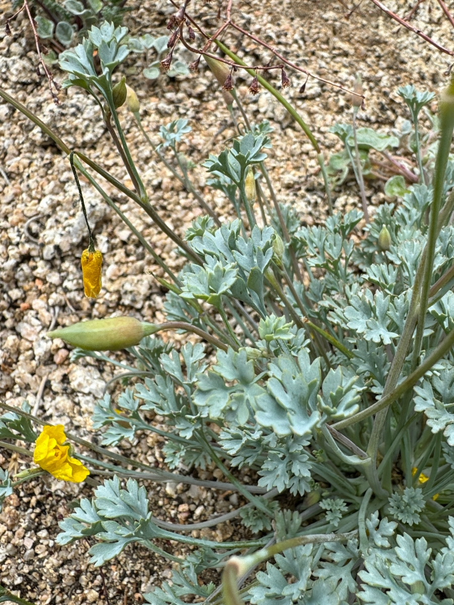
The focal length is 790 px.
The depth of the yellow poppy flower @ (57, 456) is 32.0 centimeters.
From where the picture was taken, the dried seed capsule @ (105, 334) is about 26.5 centimeters away.
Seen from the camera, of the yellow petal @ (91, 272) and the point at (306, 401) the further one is the yellow petal @ (91, 272).
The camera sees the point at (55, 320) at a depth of 42.8 centimeters.
